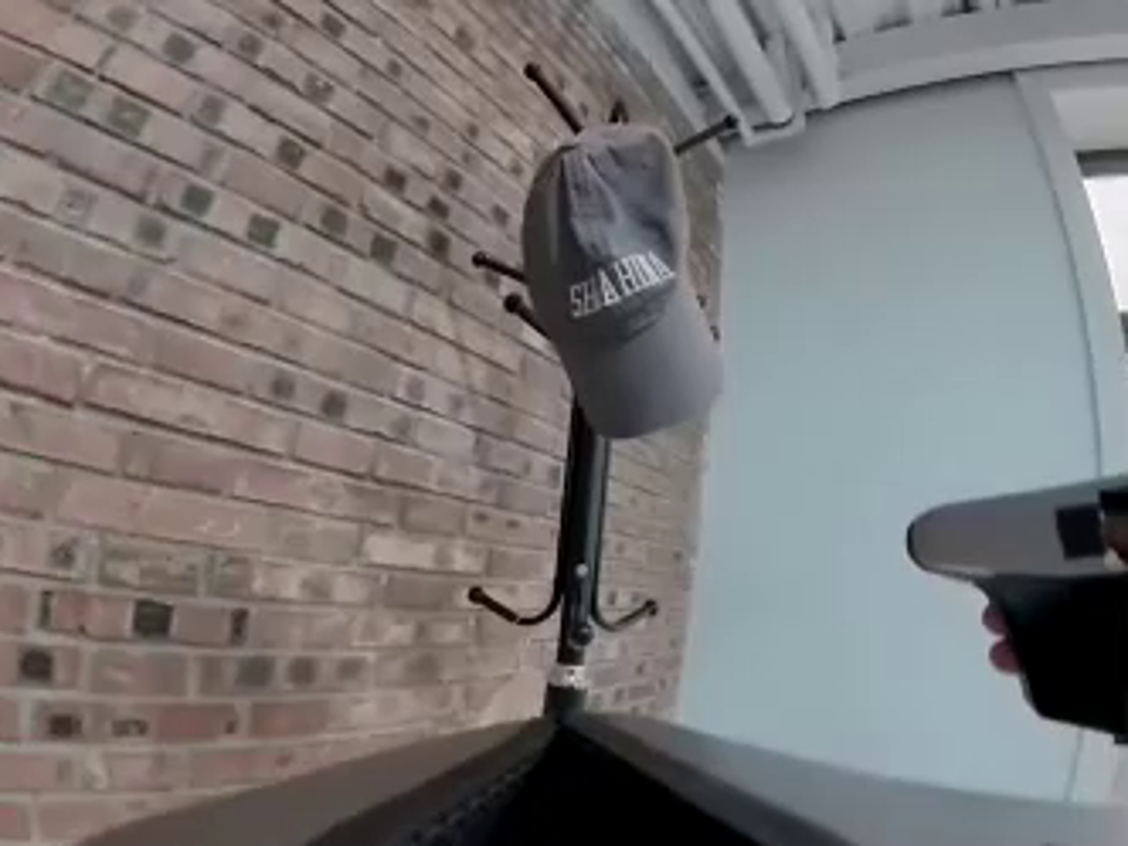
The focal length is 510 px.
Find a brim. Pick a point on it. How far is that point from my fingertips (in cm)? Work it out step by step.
Where the fingertips would meet: pixel (599, 696), depth: about 11.0 cm
Brim: pixel (664, 382), depth: about 39.7 cm
Ahead = object depth - fingertip depth = 39.7 - 11.0 = 28.7 cm
Right of the fingertips: about 7.1 cm
Down from the fingertips: about -11.5 cm
Straight-line distance = sqrt(ahead^2 + right^2 + down^2) = sqrt(28.7^2 + 7.1^2 + (-11.5)^2) = 31.7 cm
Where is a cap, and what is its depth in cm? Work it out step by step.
Pixel: (616, 307)
Opposite edges: (533, 299), (685, 267)
Span in pixels = sqrt((685 - 533)^2 + (299 - 267)^2) = 155 px
Physical span: about 12.7 cm
Depth = focal length * physical span / span in pixels = 510 * 12.7 / 155 = 41.8 cm
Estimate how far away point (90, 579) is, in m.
0.421
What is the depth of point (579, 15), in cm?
107.9
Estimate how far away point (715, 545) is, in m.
1.540
